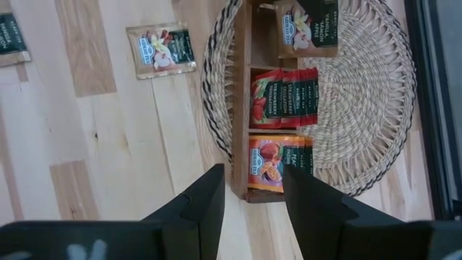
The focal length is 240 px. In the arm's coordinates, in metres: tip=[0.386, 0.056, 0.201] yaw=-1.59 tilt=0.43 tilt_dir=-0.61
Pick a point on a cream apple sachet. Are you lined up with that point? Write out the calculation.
Cream apple sachet: pixel (161, 40)
Spot straight below the gripper: (200, 143)
Gap right in the picture ≈ -0.051 m
Gap up in the picture ≈ 0.131 m
Picture right, in the arm's axes = (cos(yaw), sin(yaw)) = (cos(-1.59), sin(-1.59)) = (-0.019, -1.000)
Picture up, in the arm's axes = (-sin(yaw), cos(yaw)) = (1.000, -0.019)
Move = gap right × picture right + gap up × picture up = -0.051 × (-0.019, -1.000) + 0.131 × (1.000, -0.019) = (0.132, 0.049) m
Target = tip + move = (0.386, 0.056) + (0.132, 0.049) = (0.518, 0.105) m
Distance to move = √(0.132² + 0.049²) = 0.141 m
Lined up (within 0.02 m)? 0.141 ≥ 0.02, so no
